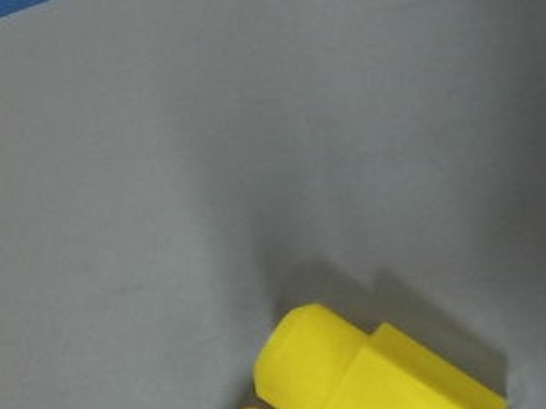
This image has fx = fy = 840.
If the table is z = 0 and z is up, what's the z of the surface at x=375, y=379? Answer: Its height is 2.9 cm.
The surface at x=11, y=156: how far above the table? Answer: It's 0.0 cm up.
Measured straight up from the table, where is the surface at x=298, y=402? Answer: Its height is 2.1 cm.
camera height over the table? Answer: It's 20.5 cm up.
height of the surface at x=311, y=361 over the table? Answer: It's 2.1 cm up.
